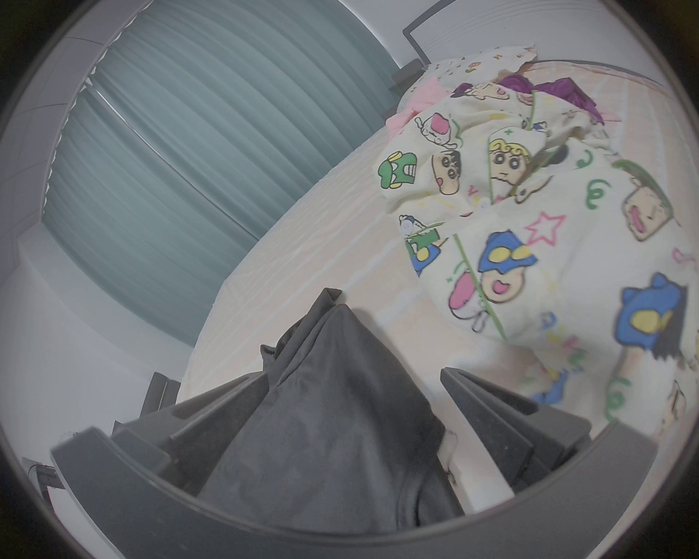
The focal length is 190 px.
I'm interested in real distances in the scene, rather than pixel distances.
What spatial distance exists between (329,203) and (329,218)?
0.380ft

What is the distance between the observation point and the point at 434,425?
88mm

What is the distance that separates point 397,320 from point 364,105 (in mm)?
1568

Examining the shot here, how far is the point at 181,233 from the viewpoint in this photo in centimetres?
117.9

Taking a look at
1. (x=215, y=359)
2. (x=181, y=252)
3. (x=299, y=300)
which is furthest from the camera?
(x=181, y=252)

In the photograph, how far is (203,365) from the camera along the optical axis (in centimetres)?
47.0

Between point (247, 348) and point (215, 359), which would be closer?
point (247, 348)

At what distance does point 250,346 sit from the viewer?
317 millimetres

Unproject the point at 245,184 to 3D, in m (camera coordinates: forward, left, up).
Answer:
(1.153, 0.733, 0.678)

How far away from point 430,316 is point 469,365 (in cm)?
4.9

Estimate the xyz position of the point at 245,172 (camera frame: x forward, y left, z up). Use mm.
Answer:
(1110, 721, 751)

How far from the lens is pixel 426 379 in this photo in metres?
0.117

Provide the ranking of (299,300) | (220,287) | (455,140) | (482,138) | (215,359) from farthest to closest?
1. (220,287)
2. (215,359)
3. (299,300)
4. (455,140)
5. (482,138)

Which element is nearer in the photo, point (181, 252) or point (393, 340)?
point (393, 340)

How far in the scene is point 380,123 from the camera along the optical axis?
3.774 ft

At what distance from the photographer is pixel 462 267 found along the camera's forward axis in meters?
0.121

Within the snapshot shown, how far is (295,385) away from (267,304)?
24.5cm

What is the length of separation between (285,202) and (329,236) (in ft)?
3.743

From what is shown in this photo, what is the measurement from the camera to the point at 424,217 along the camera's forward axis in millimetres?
172

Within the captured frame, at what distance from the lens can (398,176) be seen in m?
0.176

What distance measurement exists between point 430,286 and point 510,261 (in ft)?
0.205

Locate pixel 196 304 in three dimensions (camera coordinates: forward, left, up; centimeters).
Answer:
(154.8, 151.2, -24.1)

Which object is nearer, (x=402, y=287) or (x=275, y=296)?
(x=402, y=287)
